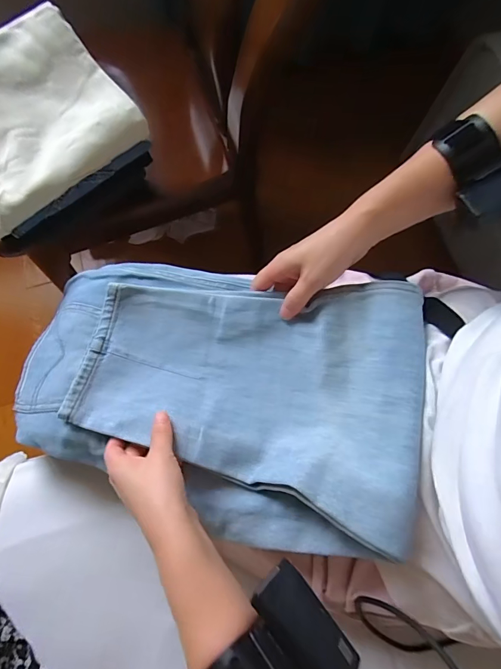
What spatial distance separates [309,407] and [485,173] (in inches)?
9.61

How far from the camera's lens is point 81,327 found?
419 millimetres

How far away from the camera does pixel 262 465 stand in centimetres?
36.0

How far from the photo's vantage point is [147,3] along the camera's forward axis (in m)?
1.038

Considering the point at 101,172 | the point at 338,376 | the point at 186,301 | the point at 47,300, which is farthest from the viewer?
the point at 47,300

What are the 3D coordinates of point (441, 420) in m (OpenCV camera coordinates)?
(0.143, 0.065, 0.305)

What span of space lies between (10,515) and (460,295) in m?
0.535

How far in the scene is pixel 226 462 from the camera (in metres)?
0.357

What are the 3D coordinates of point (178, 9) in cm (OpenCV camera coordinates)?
(-21.6, -94.4, 106.0)

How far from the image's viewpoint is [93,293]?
431 millimetres

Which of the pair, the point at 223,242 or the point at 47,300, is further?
the point at 223,242

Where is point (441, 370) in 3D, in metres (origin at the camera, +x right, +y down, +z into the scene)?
(0.156, 0.030, 0.331)

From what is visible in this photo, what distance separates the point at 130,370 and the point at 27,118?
366 mm

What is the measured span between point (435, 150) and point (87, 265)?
0.916 meters

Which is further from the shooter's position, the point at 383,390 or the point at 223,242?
the point at 223,242

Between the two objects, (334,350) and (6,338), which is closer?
(334,350)

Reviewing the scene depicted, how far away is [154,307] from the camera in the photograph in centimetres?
41.4

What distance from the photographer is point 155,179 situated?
59.1 centimetres

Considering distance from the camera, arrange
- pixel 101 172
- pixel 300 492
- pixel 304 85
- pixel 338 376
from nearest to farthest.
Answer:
pixel 300 492
pixel 338 376
pixel 101 172
pixel 304 85

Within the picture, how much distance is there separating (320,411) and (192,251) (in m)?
0.808

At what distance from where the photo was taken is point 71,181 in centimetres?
46.7

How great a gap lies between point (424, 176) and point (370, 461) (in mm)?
242

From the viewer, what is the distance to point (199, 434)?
14.18 inches
